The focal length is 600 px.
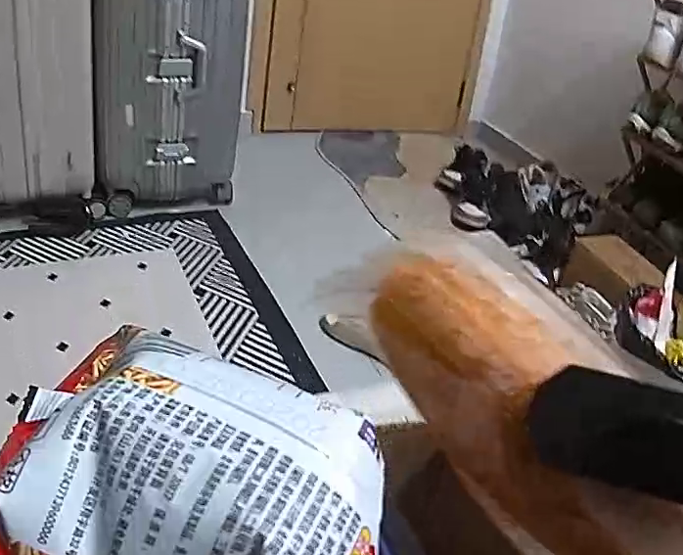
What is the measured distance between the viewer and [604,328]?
4.976ft

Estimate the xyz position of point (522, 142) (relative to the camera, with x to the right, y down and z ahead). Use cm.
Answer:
(89.2, -65.8, 277.8)

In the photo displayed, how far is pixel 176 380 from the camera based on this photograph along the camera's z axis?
0.11 meters

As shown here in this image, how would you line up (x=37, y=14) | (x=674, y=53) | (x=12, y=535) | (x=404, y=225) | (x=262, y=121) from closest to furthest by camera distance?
(x=12, y=535) < (x=37, y=14) < (x=674, y=53) < (x=404, y=225) < (x=262, y=121)

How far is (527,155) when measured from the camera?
269.7 centimetres

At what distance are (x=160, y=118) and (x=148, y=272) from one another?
0.45m

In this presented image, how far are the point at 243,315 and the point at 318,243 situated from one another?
1.483ft

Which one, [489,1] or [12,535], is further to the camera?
[489,1]

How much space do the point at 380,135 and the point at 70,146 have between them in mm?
1571

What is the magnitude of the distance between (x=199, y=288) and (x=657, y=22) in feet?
5.48

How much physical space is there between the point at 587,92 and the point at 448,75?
2.343 ft

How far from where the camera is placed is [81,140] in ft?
5.09

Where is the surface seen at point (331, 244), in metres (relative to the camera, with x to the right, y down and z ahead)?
(-0.030, -0.103, 1.850)

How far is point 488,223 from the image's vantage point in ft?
6.95

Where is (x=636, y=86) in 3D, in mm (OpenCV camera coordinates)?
(1209, -774, 2112)

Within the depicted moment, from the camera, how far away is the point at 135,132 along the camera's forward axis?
1.61 meters

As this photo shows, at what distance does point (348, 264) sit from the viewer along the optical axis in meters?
1.77

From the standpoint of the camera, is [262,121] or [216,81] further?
[262,121]

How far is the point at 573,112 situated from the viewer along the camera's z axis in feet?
7.99

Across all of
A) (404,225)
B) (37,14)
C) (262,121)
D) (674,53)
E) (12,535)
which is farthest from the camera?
(262,121)

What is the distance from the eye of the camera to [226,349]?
1349 millimetres

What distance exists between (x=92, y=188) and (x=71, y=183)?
3.23 inches

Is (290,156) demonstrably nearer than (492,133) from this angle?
Yes
